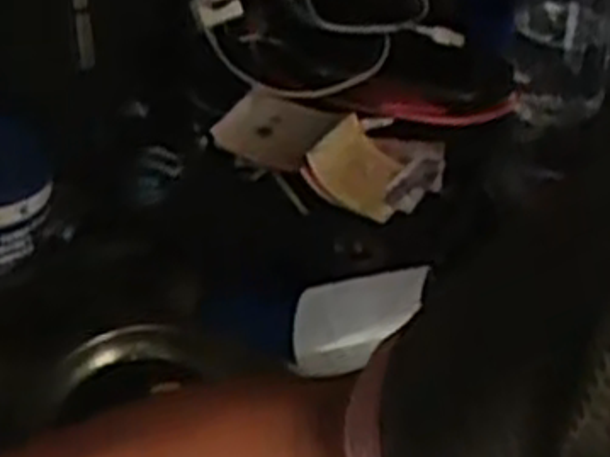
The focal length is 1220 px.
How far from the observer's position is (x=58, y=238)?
86.1 cm

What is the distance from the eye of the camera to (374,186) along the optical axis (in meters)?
0.905

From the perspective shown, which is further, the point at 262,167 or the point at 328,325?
the point at 262,167

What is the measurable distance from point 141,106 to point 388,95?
200mm

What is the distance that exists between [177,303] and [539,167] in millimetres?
354

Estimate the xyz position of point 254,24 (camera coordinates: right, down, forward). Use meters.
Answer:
(-0.044, -0.177, 1.046)

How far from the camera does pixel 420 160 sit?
3.044 feet

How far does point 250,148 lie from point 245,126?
1.8 centimetres

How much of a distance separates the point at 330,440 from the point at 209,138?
0.502 metres

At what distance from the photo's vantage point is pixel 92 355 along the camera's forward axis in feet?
2.616

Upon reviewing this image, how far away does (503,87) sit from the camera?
1.045m

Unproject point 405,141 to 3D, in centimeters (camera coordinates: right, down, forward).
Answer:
(7.9, -6.9, 96.0)

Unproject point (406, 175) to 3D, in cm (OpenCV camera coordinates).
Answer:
(7.7, -4.0, 91.7)

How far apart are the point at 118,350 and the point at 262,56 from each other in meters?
0.358

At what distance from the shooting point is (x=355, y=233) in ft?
2.802

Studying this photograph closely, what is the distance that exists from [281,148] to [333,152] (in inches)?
2.36

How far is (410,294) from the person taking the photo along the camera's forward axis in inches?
32.34

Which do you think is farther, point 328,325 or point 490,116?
point 490,116

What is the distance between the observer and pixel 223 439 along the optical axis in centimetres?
48.8

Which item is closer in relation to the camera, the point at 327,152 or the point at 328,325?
the point at 328,325

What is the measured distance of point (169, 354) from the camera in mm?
823
